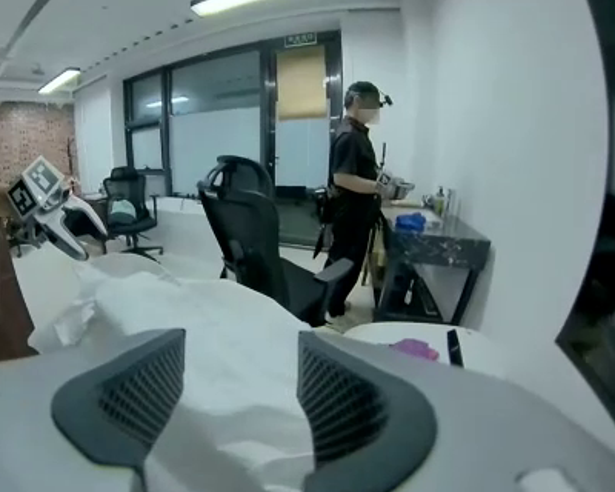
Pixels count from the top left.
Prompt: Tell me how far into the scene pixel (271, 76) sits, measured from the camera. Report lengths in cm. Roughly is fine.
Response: around 239 cm

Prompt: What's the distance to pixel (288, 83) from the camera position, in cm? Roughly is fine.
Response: around 242 cm

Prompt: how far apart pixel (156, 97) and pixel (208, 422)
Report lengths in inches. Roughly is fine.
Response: around 164 in

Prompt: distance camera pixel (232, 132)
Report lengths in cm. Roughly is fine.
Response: around 273 cm

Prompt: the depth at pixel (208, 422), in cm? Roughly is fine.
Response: around 20 cm

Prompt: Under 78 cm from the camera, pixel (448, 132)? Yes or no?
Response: no

